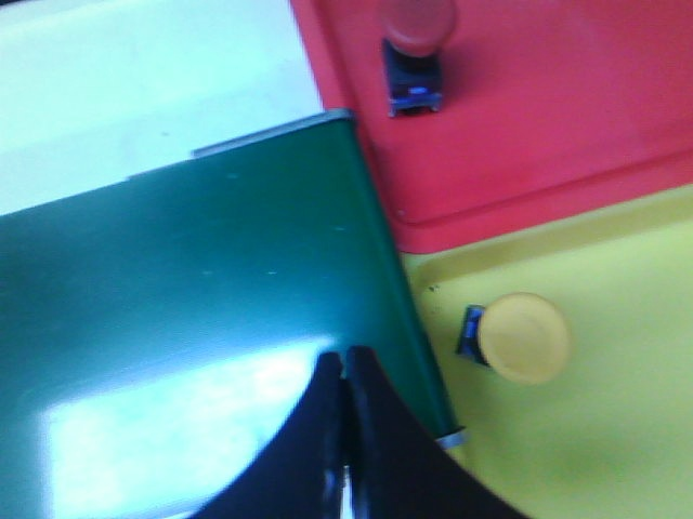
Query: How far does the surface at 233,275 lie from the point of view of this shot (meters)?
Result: 0.240
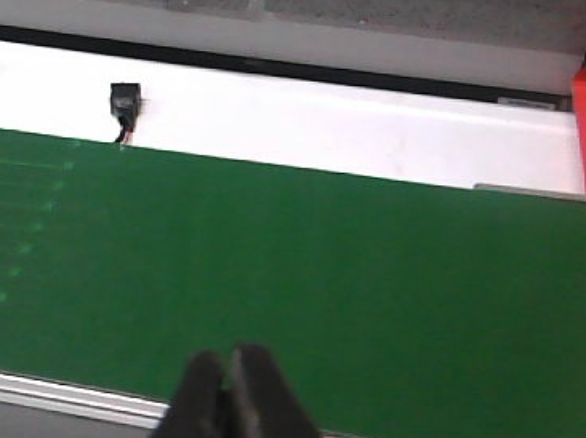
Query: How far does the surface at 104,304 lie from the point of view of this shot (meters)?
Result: 0.342
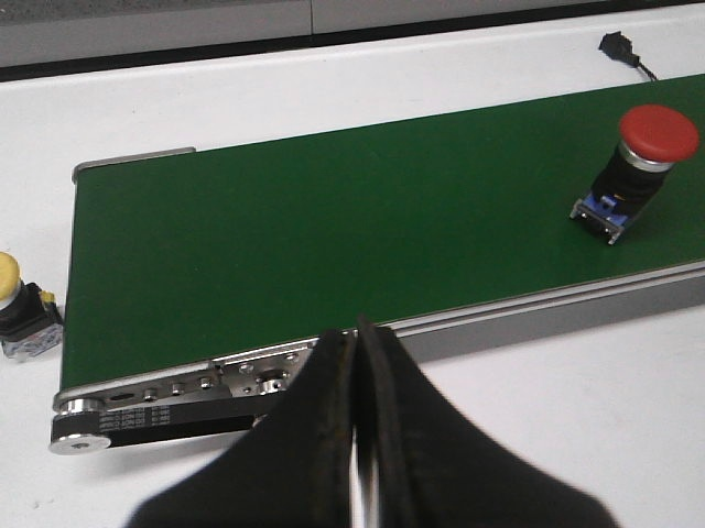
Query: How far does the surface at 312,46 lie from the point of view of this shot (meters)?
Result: 0.539
